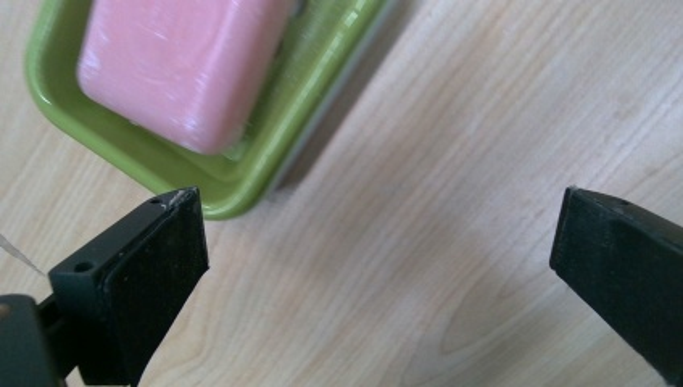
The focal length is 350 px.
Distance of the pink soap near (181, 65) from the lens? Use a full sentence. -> The range from the camera to the pink soap near (181, 65) is 4.2 inches.
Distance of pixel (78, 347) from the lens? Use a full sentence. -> The range from the camera to pixel (78, 347) is 2.3 inches.
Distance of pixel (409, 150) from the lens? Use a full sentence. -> The range from the camera to pixel (409, 150) is 5.8 inches.
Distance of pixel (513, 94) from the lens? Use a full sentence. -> The range from the camera to pixel (513, 94) is 5.3 inches.
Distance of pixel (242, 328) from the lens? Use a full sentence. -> The range from the camera to pixel (242, 328) is 7.1 inches.
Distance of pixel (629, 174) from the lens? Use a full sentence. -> The range from the camera to pixel (629, 174) is 5.4 inches.
